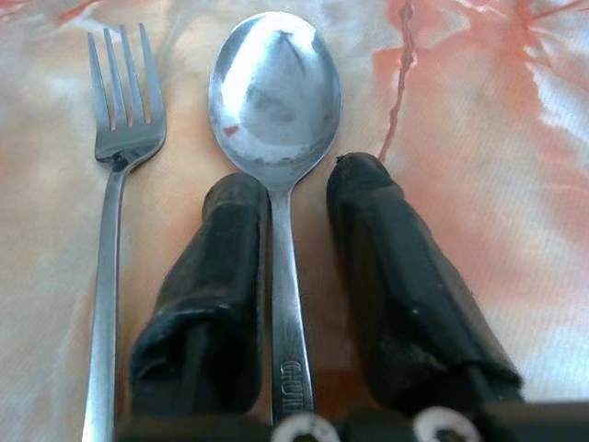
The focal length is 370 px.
distance from pixel [288, 377] to pixel [420, 168] (centimeters)	6.7
spoon pixel	[277, 101]
Euclidean pixel [75, 299]–pixel [262, 76] (centimeters)	8.5
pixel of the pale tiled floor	Not in view
